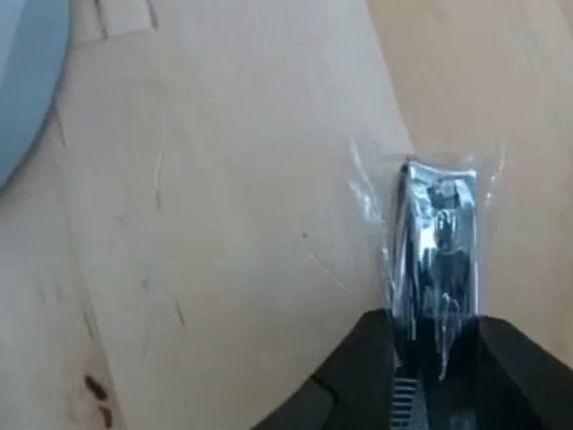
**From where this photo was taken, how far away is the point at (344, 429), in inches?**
Roughly 2.4 inches from the viewpoint.

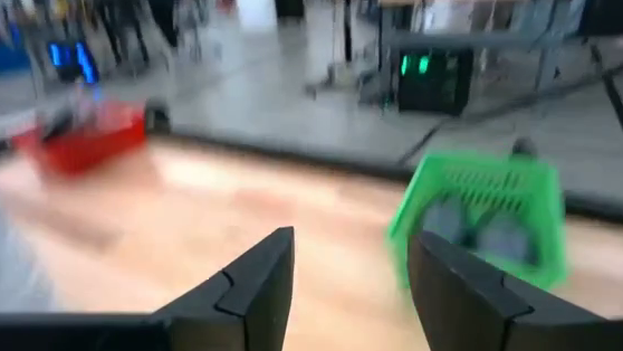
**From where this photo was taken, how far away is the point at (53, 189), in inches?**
Roughly 19.6 inches from the viewpoint.

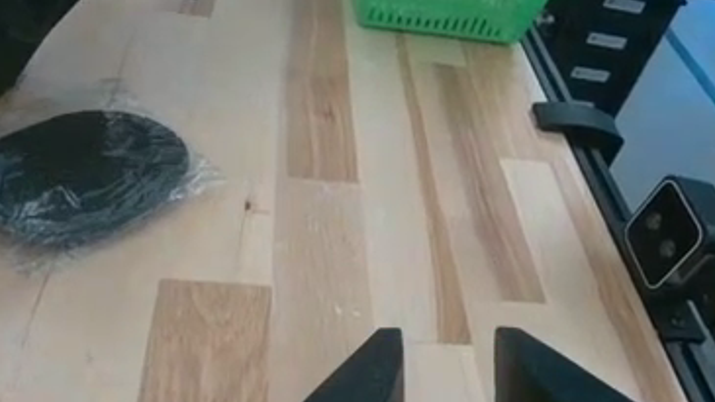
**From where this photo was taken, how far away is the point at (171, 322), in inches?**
Roughly 10.0 inches from the viewpoint.

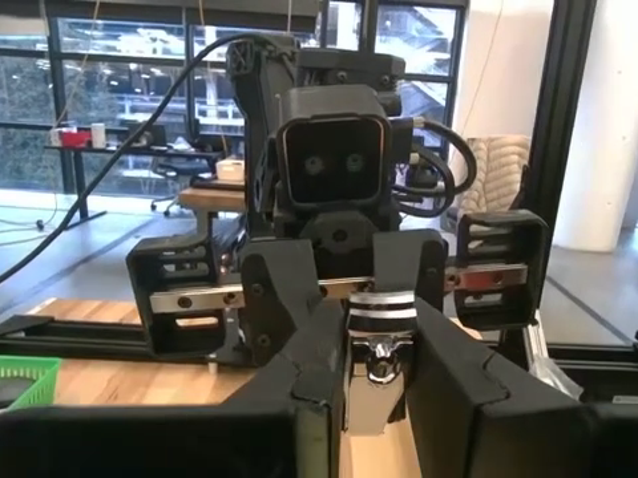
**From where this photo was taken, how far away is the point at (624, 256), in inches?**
Roughly 149.5 inches from the viewpoint.

